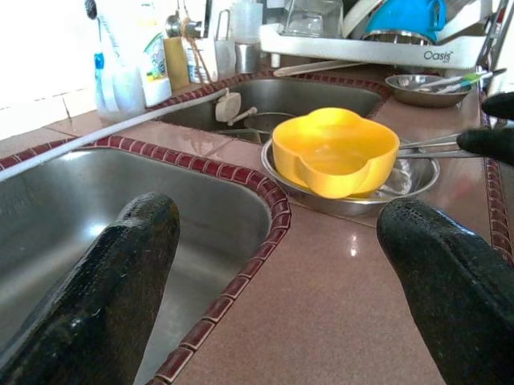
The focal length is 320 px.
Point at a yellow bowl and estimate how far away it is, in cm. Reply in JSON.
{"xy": [332, 151], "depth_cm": 33.3}
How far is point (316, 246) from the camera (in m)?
0.249
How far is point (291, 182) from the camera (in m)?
0.276
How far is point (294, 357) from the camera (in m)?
0.173
